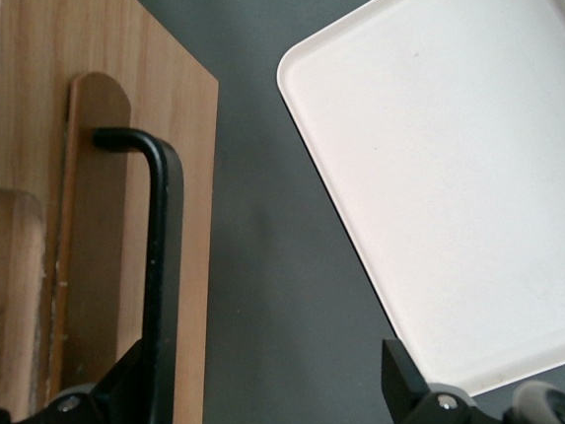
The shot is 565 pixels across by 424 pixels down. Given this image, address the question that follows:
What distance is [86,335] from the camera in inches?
5.50

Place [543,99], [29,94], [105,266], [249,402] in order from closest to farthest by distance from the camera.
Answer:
[29,94]
[105,266]
[543,99]
[249,402]

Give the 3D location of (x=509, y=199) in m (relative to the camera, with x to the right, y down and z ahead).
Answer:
(0.212, -0.012, 0.349)

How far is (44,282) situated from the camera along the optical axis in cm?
12.6

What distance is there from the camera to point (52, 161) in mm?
133

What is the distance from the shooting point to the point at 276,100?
1.360ft

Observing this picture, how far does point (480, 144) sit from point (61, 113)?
34.9 centimetres

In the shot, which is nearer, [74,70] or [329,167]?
[74,70]

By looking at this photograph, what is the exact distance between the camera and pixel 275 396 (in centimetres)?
39.9

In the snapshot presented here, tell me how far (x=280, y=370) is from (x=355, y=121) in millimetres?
271

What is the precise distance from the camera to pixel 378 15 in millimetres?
390

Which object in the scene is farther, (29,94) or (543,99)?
(543,99)

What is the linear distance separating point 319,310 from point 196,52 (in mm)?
323

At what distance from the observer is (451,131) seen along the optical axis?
0.37 metres

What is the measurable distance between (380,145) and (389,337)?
192mm

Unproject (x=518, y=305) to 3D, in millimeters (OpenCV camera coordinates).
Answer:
(217, 86, 342)

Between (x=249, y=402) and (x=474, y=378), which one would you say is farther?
(x=249, y=402)

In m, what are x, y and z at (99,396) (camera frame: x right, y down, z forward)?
(-0.052, 0.052, 0.107)

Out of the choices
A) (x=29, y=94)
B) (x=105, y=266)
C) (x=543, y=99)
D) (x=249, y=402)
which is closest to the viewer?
(x=29, y=94)

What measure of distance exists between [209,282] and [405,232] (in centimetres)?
21.8

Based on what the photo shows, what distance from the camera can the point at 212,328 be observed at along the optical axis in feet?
1.39

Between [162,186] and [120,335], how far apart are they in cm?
7.0

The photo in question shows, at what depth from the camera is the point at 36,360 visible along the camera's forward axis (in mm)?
121
